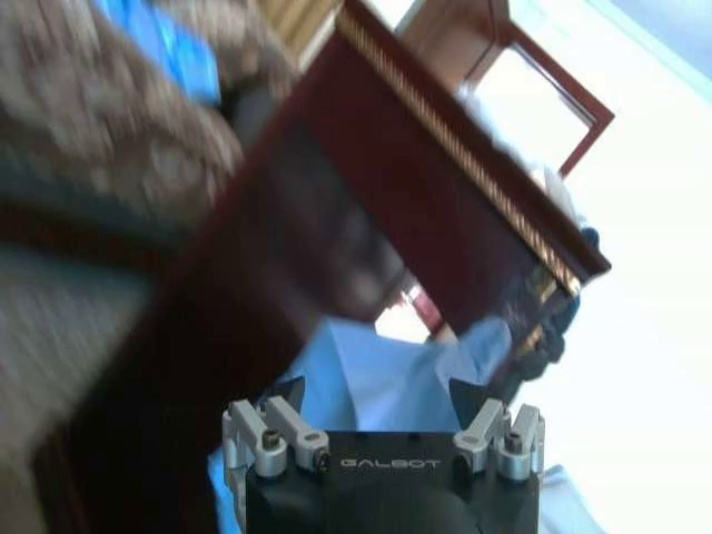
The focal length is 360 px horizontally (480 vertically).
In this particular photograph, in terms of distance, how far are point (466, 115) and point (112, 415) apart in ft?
2.099

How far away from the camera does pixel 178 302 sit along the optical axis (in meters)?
0.575

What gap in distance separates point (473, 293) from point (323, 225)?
8.89 inches

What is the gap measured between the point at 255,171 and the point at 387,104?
0.705 feet

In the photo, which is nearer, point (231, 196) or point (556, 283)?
point (556, 283)

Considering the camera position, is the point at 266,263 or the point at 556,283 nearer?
the point at 556,283

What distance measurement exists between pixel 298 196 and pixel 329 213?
53 millimetres

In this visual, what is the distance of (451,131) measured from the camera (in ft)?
1.574

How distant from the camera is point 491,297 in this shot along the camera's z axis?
17.26 inches

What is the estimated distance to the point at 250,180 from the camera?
558mm

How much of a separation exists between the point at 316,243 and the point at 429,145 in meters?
0.192

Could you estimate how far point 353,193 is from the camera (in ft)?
1.671

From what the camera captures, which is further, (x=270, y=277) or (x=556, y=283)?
(x=270, y=277)

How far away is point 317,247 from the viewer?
1.769 ft

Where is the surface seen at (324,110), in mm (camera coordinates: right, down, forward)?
(-53, -178, 535)

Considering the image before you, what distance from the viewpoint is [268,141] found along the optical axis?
0.555m

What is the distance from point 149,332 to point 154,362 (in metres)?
0.038

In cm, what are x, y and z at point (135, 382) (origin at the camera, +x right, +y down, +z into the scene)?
(-36.3, 13.4, 58.1)

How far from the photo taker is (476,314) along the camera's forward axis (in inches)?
17.30

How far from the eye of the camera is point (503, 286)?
43.7cm

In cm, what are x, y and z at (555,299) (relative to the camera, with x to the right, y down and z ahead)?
(22.7, 2.5, 42.0)
